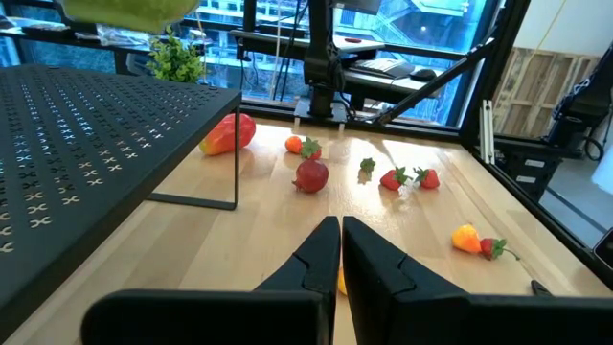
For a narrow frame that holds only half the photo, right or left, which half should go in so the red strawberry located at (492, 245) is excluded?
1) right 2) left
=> 2) left
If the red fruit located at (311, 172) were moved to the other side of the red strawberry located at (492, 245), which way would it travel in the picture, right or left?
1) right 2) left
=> 1) right
